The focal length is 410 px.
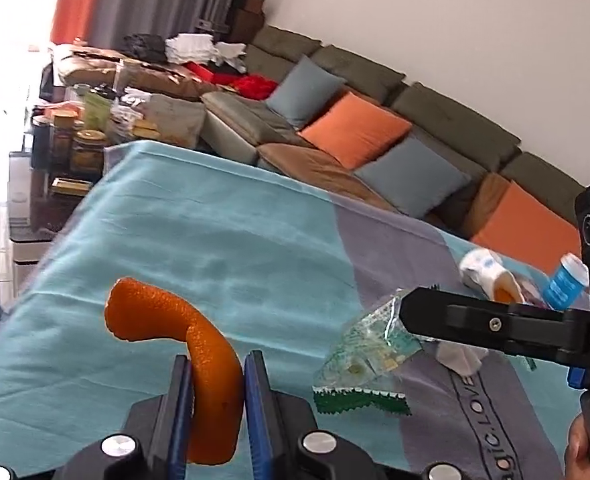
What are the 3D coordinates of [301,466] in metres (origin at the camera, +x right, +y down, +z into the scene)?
(0.003, 0.045, 0.074)

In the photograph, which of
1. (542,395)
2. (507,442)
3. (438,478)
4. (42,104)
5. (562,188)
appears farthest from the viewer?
(562,188)

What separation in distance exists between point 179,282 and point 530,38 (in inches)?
83.90

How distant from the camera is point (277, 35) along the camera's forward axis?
109.23 inches

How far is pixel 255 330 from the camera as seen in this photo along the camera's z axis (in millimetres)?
241

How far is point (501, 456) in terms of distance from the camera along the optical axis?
0.232 metres

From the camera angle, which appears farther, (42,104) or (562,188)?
(562,188)

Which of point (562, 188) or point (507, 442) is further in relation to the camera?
point (562, 188)

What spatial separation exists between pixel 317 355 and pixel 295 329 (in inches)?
0.93

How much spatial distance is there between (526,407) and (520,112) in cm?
184.0

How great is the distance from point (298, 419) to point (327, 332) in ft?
0.591

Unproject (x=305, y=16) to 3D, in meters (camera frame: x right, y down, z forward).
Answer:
(0.149, -1.703, 2.840)

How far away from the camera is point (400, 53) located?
7.304ft

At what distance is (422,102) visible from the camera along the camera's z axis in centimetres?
195.3

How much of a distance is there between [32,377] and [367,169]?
176.1cm

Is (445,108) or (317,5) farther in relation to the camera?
(317,5)

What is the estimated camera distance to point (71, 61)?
6.560ft

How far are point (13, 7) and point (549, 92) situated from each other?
3.755 meters

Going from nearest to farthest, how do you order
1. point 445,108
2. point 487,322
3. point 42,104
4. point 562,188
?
point 487,322 → point 42,104 → point 562,188 → point 445,108

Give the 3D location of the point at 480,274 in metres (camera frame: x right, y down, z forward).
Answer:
(0.193, 0.033, 0.394)

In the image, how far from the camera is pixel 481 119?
174.3 centimetres

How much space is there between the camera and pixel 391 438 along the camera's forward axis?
211mm

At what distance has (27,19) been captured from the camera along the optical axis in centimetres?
253.9
